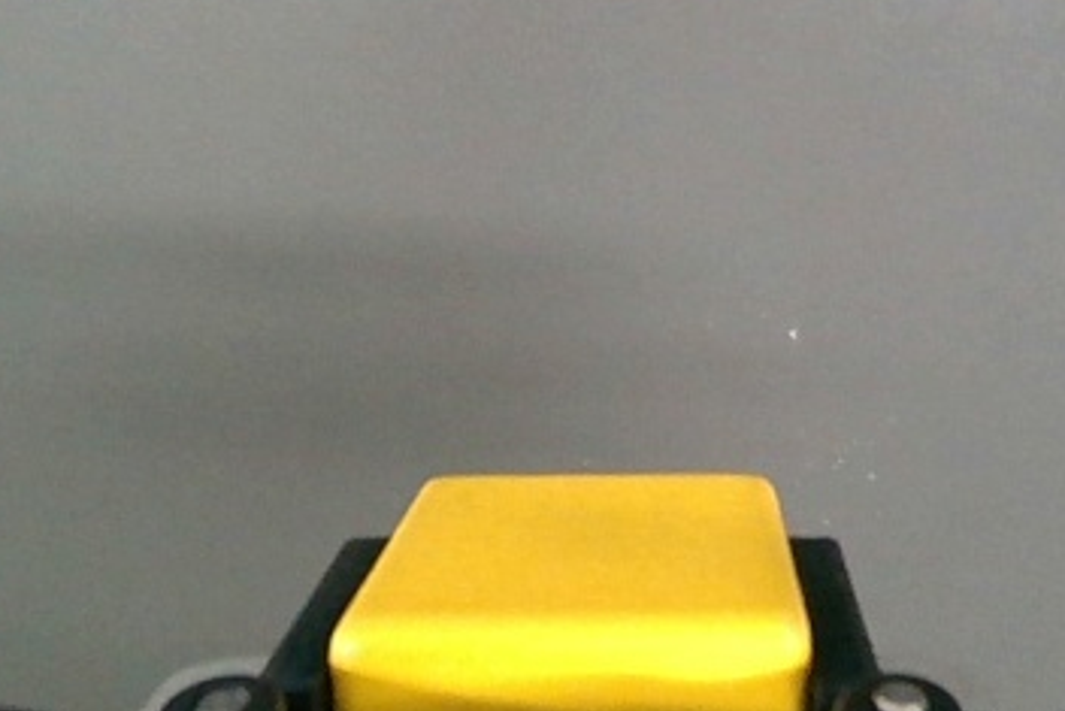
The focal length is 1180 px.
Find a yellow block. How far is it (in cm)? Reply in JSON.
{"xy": [570, 658], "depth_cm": 12.0}
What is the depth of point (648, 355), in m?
0.58
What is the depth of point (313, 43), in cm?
55.8
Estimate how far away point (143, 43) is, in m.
0.56
